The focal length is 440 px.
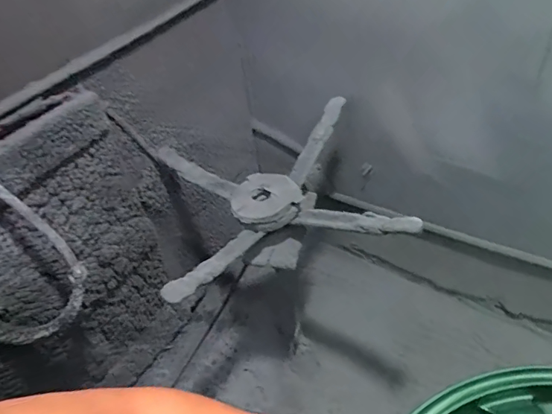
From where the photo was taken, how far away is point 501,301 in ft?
5.411

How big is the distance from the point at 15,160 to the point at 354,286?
1312 millimetres

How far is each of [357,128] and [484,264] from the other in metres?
0.723

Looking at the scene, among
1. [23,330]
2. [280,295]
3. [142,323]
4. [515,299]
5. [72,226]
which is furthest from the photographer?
[280,295]

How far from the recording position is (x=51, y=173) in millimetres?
970

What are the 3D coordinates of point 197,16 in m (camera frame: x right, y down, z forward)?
(-0.233, -0.562, 1.312)

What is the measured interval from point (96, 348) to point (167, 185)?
20.40 inches

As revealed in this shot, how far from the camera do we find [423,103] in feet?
4.782

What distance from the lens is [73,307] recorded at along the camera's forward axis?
96.0cm

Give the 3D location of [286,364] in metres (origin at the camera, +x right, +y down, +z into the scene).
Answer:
(0.036, 0.550, 1.549)

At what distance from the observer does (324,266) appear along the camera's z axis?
71.50 inches

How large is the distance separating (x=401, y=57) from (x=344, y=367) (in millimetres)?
1017

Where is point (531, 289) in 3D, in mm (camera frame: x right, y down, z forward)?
(926, 298, 1609)

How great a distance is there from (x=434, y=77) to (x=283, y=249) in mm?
778

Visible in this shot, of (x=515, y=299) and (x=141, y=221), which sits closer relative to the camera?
(x=141, y=221)

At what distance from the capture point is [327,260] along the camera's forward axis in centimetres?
181.1

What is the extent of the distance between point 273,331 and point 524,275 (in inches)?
37.26

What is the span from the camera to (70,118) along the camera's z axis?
0.961 metres

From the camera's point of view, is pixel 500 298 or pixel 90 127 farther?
pixel 500 298

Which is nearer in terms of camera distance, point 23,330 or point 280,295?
point 23,330

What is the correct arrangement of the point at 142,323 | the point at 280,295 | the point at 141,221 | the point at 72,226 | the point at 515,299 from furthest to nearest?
the point at 280,295 → the point at 515,299 → the point at 142,323 → the point at 141,221 → the point at 72,226

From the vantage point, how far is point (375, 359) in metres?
1.459

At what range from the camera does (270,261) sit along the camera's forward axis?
1.073 meters
